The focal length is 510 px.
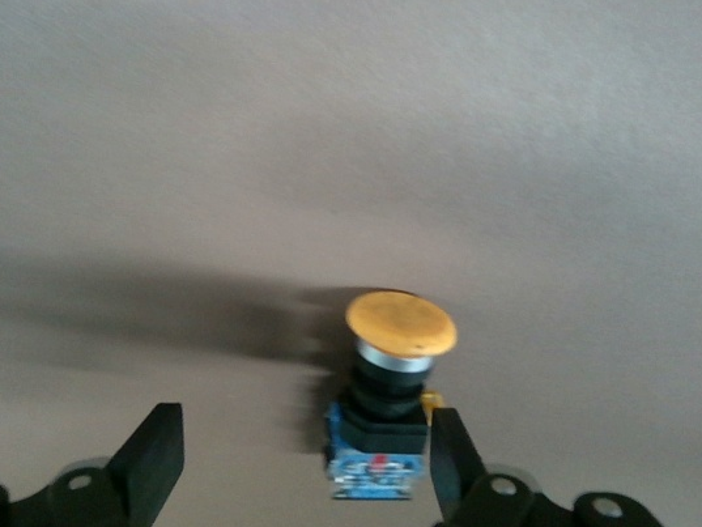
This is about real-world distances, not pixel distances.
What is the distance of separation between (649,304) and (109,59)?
22.6 cm

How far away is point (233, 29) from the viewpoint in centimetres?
15.6

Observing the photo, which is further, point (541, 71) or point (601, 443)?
point (601, 443)

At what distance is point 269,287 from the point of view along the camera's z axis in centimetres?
19.0

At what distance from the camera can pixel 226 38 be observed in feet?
0.52

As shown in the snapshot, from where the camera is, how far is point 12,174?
162mm

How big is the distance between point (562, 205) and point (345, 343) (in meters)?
0.10

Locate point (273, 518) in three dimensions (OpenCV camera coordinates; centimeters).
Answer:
(-3.5, 11.6, 23.1)

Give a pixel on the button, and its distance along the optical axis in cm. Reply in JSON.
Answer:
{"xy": [388, 390], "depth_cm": 17.3}

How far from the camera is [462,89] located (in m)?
0.17

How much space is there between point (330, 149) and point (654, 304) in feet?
0.50

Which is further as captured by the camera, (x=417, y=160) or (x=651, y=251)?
(x=651, y=251)

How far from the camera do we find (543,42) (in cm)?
17.1

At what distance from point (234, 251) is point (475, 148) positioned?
0.309 feet

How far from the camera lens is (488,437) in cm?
23.1

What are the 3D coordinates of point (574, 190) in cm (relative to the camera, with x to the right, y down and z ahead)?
(8.5, -2.8, 19.3)

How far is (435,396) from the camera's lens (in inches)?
7.55

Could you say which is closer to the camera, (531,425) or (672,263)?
(672,263)
